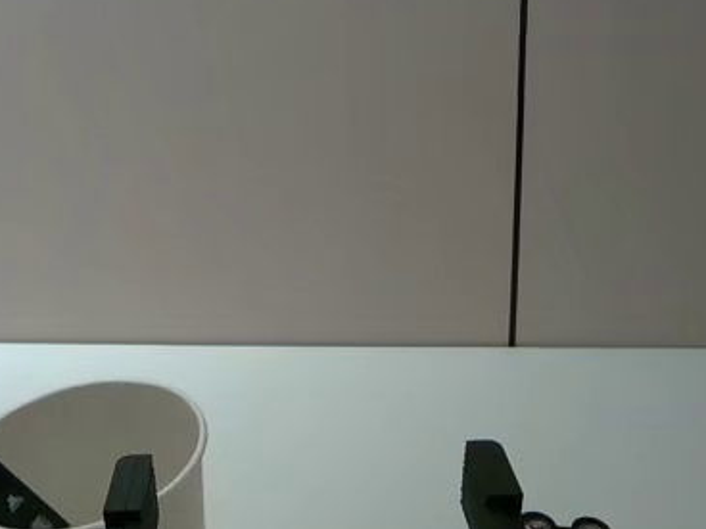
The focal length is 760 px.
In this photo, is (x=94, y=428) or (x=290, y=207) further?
(x=290, y=207)

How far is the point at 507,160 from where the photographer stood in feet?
1.57

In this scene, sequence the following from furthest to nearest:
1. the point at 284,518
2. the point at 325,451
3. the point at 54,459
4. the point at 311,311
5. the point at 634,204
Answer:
1. the point at 311,311
2. the point at 634,204
3. the point at 325,451
4. the point at 284,518
5. the point at 54,459

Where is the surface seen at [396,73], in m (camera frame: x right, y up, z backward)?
(0.025, 0.116, -0.460)

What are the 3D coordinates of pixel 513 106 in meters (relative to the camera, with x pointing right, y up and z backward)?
(0.096, 0.096, -0.464)

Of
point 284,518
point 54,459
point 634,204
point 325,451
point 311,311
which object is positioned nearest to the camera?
point 54,459

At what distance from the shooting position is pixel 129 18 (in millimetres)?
455

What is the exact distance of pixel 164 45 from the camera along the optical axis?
0.46m

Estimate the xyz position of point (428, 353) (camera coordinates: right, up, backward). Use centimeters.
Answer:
(5.1, -6.2, -53.2)

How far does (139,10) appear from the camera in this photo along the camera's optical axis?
0.45m

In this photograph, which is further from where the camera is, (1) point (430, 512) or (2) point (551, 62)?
(2) point (551, 62)

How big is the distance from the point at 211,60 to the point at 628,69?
0.813 ft

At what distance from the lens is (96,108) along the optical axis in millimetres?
481

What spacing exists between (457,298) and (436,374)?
5.5 cm

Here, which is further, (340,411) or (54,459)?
(340,411)

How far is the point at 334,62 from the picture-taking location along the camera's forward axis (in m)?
0.46

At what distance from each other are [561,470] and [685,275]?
16.7cm

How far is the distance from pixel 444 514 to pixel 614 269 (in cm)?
20.8

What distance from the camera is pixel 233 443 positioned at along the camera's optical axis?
0.45 metres

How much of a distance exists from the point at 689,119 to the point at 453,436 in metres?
0.23

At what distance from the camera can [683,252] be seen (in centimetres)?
49.5

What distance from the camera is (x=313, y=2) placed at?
0.45m

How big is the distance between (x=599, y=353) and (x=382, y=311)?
147mm
